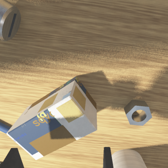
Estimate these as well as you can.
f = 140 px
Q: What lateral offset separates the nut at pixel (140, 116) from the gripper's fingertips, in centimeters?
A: Around 7.9 cm to the right.
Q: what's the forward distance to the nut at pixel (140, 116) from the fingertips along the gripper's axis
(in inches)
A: Still 2.6 in.
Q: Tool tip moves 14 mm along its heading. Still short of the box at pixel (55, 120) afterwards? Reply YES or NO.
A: YES.
